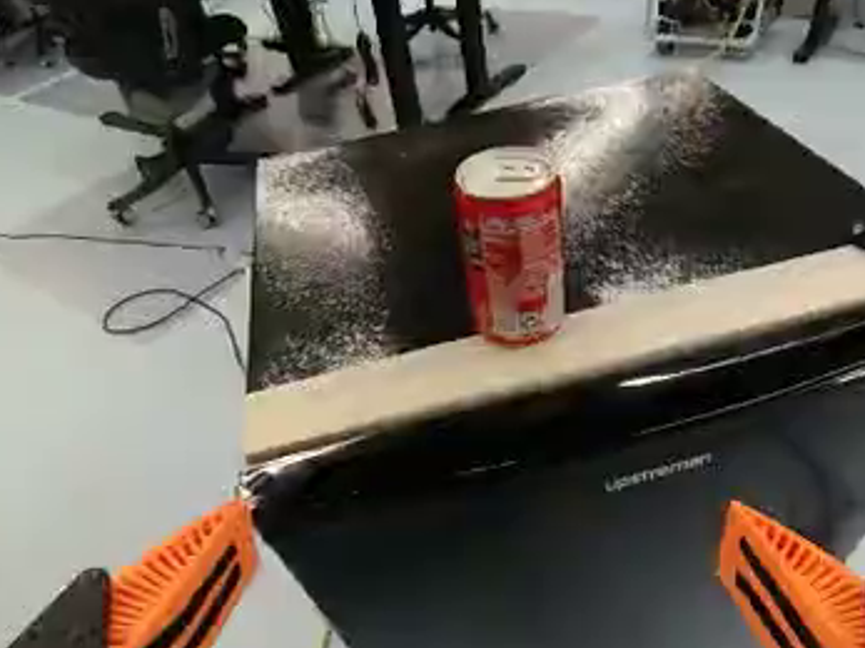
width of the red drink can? 0.055 m.
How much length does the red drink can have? 0.110 m.
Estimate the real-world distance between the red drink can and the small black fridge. 0.280 m.
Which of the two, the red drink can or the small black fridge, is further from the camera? The small black fridge.
